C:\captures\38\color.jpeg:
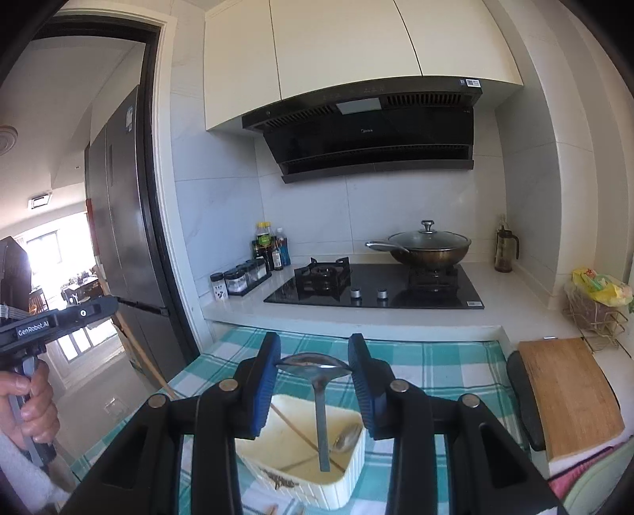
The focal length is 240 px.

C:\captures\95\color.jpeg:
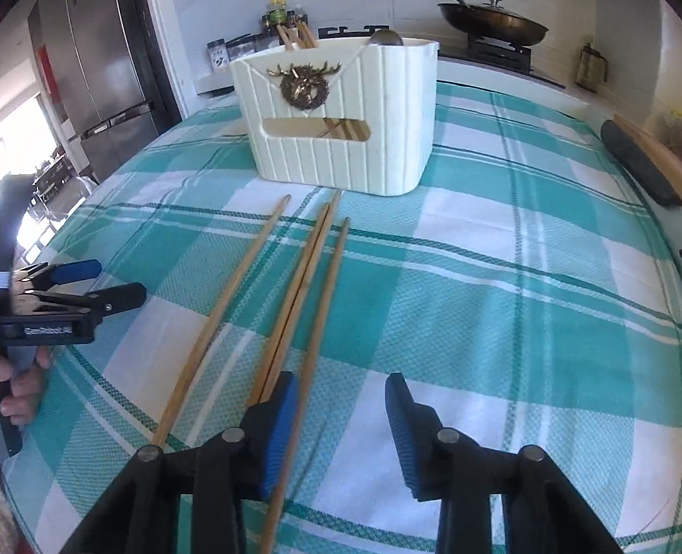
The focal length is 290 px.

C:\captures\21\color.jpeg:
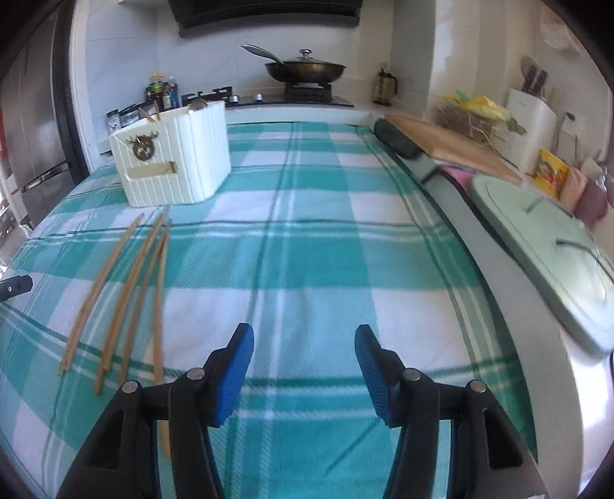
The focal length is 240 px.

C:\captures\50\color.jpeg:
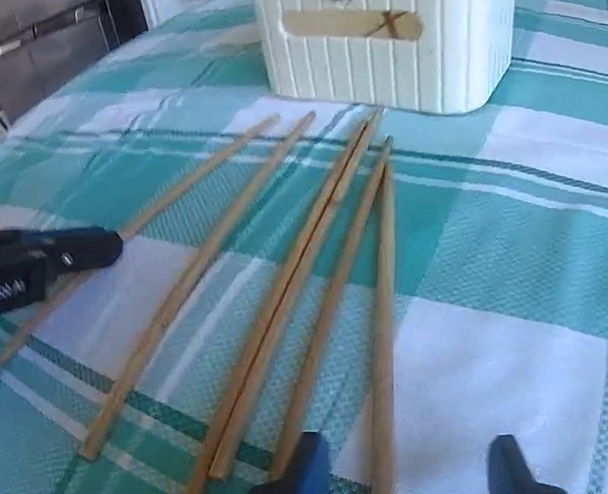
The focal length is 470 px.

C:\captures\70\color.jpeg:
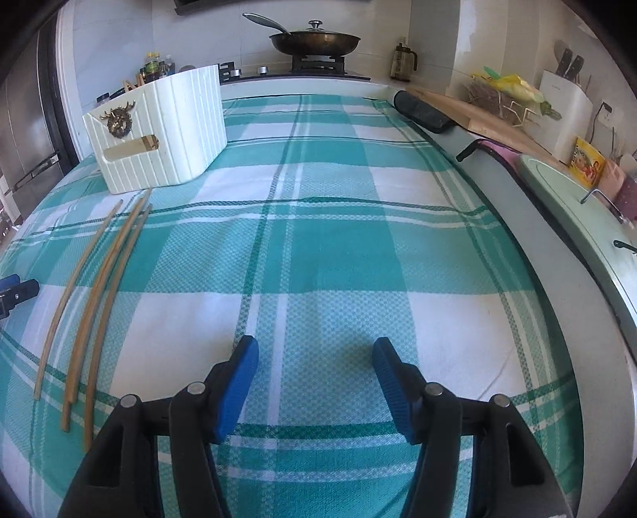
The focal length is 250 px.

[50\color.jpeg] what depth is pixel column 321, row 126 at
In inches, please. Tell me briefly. Looks like 11.0 in.
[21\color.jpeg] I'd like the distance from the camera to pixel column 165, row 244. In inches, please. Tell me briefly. About 8.7 in from the camera.
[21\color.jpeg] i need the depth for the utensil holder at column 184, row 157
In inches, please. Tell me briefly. Depth: 9.3 in.
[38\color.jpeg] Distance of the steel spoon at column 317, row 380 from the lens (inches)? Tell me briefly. About 4.5 in.
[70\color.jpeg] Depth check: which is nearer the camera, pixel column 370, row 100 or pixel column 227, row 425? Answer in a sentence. Pretty sure it's pixel column 227, row 425.
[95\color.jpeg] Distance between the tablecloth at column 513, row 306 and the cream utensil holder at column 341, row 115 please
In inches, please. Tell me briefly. Estimated: 6.7 in.
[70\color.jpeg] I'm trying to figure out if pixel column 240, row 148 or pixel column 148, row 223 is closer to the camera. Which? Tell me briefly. Pixel column 148, row 223, I think.
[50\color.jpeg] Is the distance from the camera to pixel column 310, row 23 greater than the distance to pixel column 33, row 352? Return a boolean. true
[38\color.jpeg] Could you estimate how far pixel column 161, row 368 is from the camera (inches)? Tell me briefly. Around 46.5 in.
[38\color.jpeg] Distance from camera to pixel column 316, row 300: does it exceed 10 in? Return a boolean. true
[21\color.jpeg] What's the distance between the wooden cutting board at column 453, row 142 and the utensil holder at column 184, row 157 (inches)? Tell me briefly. About 17.4 in.
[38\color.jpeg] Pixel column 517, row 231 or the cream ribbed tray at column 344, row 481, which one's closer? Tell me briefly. Looks like the cream ribbed tray at column 344, row 481.
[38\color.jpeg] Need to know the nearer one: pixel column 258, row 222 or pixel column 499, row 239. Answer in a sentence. Pixel column 499, row 239 is closer to the camera.
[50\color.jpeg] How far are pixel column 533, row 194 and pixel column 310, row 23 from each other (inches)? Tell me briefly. Approximately 6.7 in.
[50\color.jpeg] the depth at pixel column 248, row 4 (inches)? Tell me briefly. Looks like 23.8 in.
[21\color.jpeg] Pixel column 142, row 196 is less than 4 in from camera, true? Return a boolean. false
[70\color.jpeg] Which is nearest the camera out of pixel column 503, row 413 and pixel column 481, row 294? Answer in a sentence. Pixel column 503, row 413 is nearer the lens.
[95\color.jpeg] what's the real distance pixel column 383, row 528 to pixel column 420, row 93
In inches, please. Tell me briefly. About 9.9 in apart.
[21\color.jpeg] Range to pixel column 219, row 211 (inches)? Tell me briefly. Depth: 10.7 in.
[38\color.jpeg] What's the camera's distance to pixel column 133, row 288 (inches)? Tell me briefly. Maybe 39.7 in.
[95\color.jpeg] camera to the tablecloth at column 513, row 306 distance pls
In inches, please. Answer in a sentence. I'd say 6.1 in.
